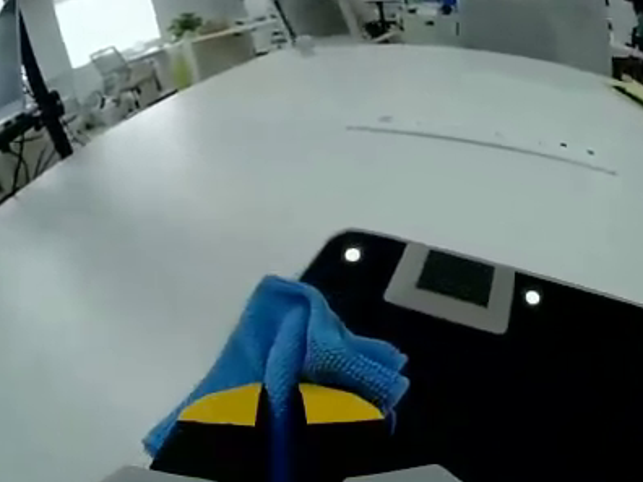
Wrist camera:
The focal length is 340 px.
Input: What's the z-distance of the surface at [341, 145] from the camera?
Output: 31.8 cm.
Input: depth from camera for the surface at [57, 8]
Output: 264.6 cm.
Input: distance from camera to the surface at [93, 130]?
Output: 327.6 cm.
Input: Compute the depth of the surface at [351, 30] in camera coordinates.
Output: 143.0 cm.
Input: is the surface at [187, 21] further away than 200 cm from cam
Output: Yes.
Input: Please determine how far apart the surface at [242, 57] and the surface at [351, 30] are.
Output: 263.2 cm.
